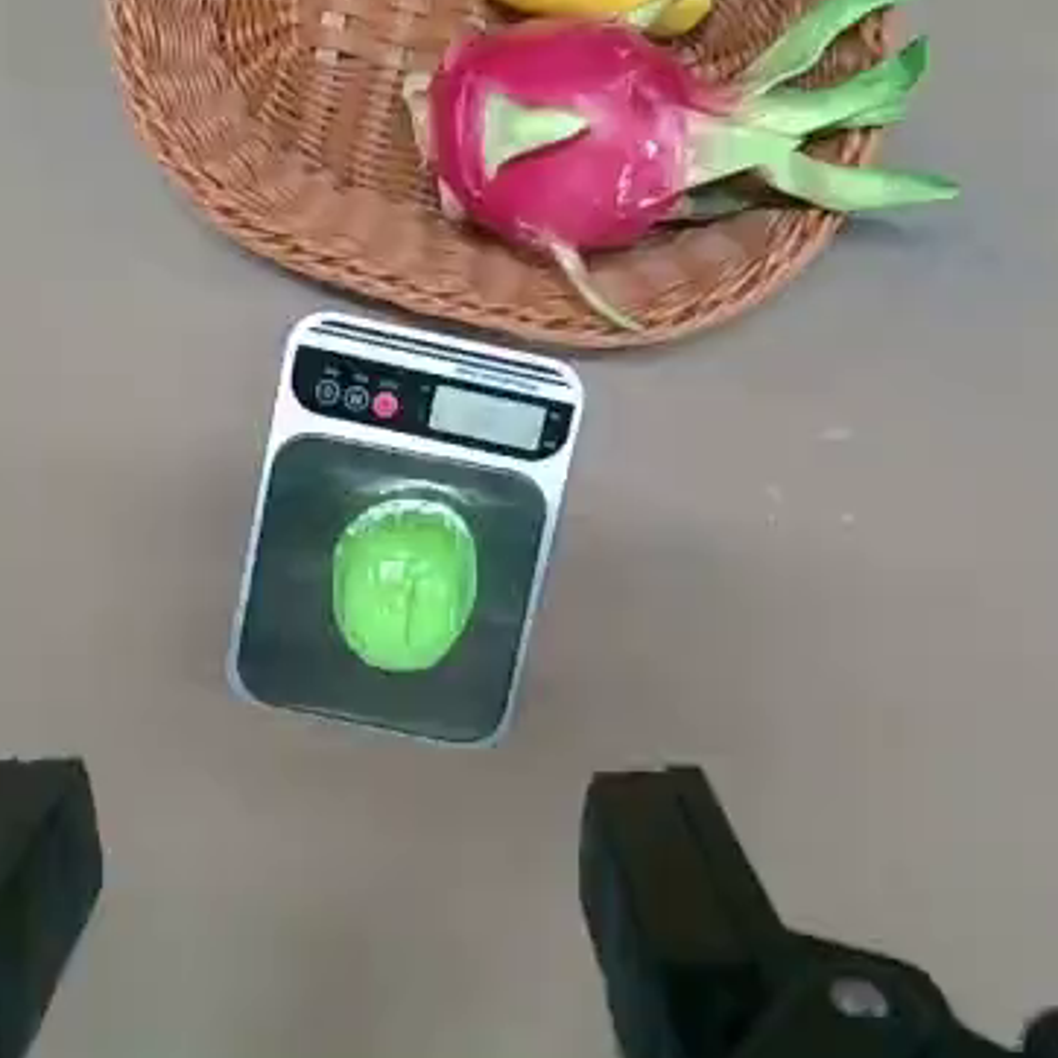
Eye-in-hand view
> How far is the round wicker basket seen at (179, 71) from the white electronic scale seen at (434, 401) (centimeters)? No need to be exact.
20 centimeters
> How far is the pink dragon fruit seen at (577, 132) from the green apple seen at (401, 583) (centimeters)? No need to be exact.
20 centimeters
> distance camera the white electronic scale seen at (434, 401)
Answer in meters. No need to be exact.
0.56 meters
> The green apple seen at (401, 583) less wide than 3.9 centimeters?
No
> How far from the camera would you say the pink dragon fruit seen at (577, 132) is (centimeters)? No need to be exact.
43 centimeters
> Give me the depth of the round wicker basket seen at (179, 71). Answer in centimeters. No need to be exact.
52 centimeters
